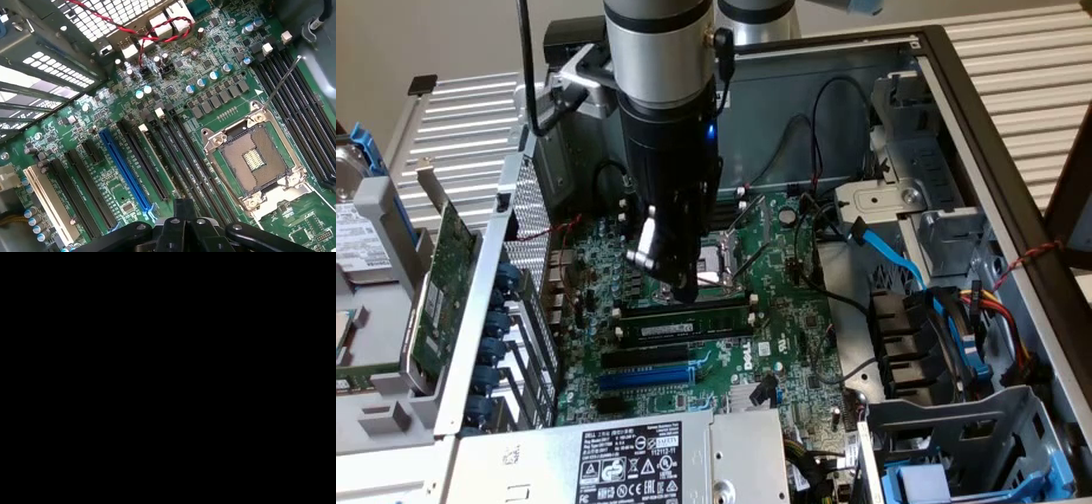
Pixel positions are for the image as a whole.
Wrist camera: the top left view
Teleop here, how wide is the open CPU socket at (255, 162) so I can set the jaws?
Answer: 7.7 cm.
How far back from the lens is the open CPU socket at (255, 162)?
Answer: 20.7 cm.
